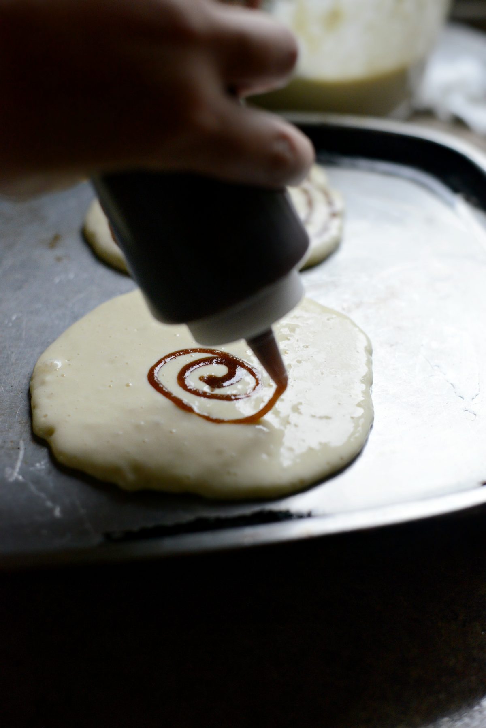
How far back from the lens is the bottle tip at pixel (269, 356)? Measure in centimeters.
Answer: About 40.4 centimeters.
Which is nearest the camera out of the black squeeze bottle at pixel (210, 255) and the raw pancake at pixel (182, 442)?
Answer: The black squeeze bottle.
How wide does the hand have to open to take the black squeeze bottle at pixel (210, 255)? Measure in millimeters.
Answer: About 58 millimeters.
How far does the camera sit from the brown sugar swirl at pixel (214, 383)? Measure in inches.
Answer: About 17.5 inches.
